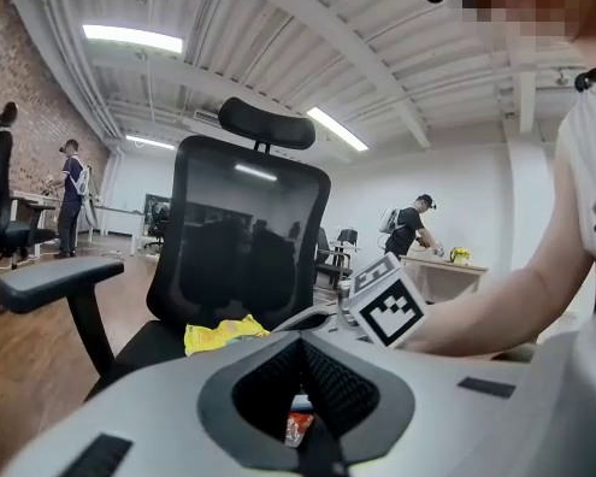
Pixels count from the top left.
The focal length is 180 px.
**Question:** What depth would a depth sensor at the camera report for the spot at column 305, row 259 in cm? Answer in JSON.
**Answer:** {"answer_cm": 60}

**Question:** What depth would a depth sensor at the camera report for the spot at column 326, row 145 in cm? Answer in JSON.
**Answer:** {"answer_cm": 331}

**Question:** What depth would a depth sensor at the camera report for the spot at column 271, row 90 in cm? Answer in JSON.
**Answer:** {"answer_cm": 224}

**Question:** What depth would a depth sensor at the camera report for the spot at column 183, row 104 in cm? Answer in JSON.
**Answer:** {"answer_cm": 228}

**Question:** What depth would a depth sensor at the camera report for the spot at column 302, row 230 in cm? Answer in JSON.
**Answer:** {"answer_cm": 60}

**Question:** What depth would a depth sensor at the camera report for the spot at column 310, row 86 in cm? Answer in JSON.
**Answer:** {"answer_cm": 209}

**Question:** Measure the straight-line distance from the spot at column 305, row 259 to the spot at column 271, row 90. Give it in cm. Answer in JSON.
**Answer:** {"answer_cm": 280}

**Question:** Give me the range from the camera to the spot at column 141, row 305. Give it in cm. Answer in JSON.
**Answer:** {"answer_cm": 105}

